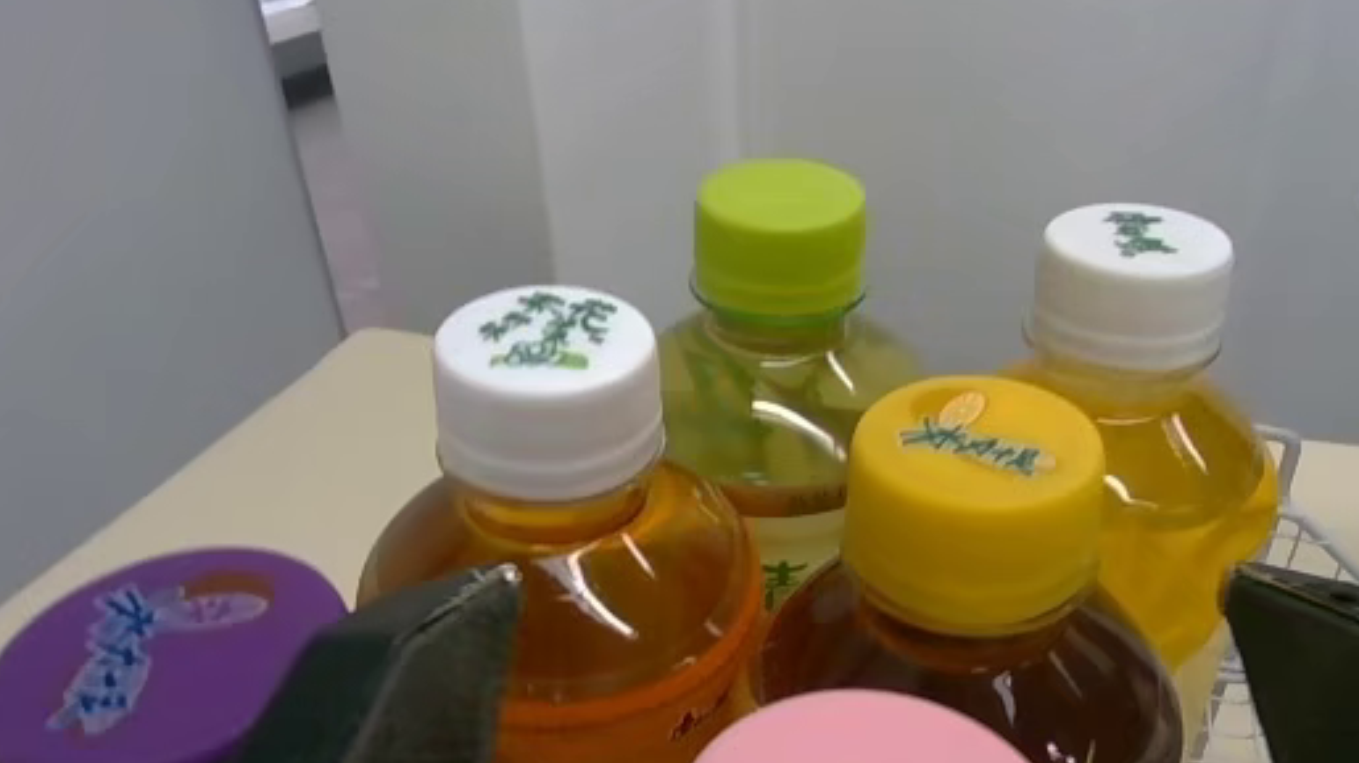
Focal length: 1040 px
Prompt: If you rotated this photo by 180 degrees, would the yellow-capped bottle near (959, 600) be the higher of the two, compared with the white bottle cap near (1130, 283)?
Response: Yes.

Prompt: Poking the yellow-capped bottle near (959, 600) so it moves toward the image's vertical centre line: left or right side?
Response: Right.

